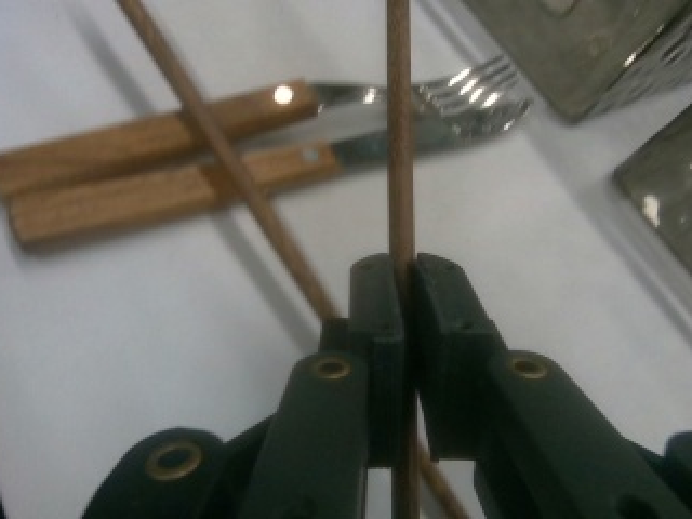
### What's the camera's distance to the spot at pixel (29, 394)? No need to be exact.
~0.12 m

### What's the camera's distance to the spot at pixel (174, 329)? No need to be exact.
~0.13 m

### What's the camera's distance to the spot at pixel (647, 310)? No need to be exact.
~0.18 m

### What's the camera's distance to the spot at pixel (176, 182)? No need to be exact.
~0.14 m

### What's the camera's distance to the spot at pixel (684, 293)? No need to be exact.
~0.19 m

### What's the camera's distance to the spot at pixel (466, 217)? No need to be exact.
~0.18 m

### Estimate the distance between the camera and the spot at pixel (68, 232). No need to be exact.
~0.13 m

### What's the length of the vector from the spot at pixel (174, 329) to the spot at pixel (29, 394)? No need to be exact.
~0.04 m

